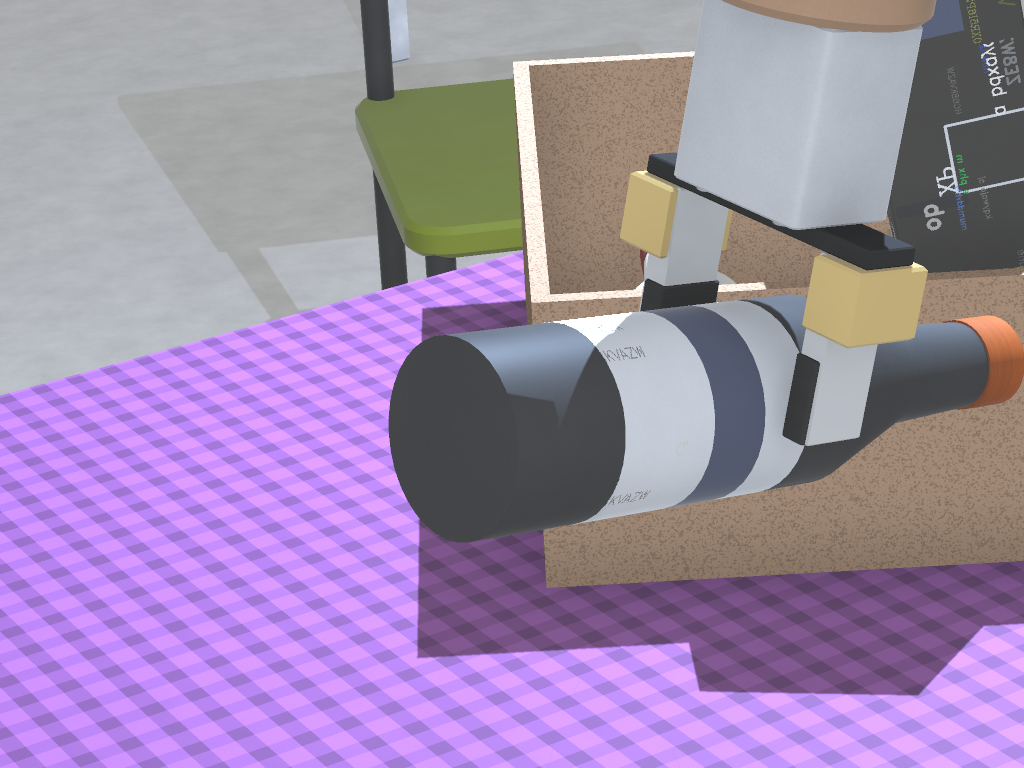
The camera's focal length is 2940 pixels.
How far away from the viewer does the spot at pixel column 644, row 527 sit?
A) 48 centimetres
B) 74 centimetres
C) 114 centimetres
C
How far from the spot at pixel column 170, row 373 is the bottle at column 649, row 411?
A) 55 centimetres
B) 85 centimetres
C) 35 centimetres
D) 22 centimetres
A
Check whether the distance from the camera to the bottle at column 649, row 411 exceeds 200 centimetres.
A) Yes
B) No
B
